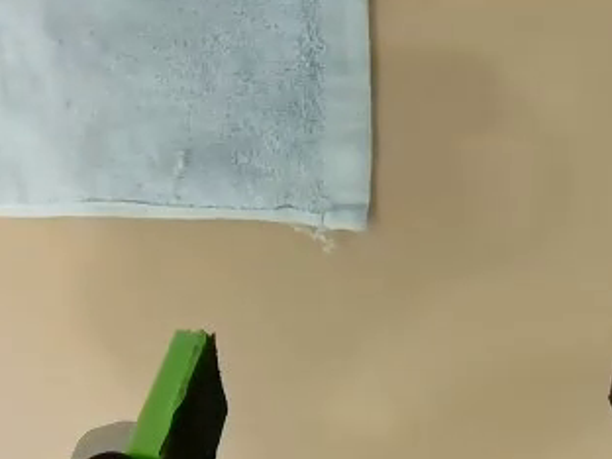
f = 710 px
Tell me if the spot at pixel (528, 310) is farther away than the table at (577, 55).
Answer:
yes
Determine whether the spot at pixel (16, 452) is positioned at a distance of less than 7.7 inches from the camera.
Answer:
no
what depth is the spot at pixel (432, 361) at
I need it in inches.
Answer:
Approximately 12.2 inches.
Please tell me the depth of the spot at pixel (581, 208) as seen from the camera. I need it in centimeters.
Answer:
Approximately 25.8 centimeters.
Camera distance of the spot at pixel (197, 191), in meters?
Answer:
Close to 0.300 meters.
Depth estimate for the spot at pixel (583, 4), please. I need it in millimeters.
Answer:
Depth: 222 millimeters.
